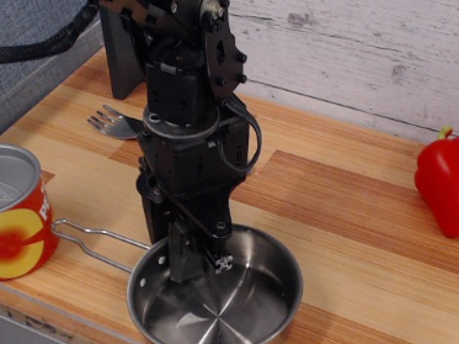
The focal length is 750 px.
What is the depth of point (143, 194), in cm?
45.4
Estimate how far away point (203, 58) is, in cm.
37.2
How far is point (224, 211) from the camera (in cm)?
40.9
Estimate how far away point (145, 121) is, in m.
0.39
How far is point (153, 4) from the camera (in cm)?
30.3
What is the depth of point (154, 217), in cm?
46.2
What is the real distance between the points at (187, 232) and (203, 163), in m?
0.04
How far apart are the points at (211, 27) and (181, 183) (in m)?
0.10
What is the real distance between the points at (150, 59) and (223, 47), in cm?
3.6
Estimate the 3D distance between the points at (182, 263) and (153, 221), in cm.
4.6
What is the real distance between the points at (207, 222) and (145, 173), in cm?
7.0
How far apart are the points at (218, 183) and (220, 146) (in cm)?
2.6
